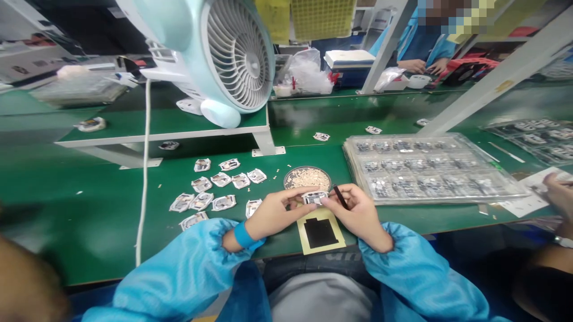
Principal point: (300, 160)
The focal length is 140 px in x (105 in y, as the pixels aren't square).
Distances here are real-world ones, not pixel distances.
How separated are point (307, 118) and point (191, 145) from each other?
559mm

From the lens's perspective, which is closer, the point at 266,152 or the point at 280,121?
the point at 266,152

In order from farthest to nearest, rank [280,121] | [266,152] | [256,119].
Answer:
[280,121], [266,152], [256,119]

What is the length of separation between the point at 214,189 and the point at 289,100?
0.605 m

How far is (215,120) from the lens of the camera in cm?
23.9

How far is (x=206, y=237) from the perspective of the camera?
204mm

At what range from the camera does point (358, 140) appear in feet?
1.282

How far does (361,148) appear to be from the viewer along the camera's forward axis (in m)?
0.377

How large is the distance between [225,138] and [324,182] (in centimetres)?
40.6

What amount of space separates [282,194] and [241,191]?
154mm

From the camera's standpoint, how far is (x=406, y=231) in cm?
24.1

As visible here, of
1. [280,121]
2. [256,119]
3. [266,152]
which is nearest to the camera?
[256,119]

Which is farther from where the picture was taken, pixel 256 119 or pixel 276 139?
pixel 276 139

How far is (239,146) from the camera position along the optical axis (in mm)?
492

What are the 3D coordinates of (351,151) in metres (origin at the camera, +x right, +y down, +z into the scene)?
(0.134, -0.030, 0.369)

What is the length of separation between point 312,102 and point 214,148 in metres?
0.542

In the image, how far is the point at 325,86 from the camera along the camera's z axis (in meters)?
0.649

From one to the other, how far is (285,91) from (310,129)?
28.6cm

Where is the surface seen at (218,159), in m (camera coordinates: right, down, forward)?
(-0.250, 0.001, 0.423)

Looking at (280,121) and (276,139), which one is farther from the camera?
(276,139)

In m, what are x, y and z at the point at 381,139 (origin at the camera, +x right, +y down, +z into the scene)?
(0.223, -0.076, 0.386)

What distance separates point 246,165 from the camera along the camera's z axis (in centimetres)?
40.5

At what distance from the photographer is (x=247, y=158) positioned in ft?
1.446
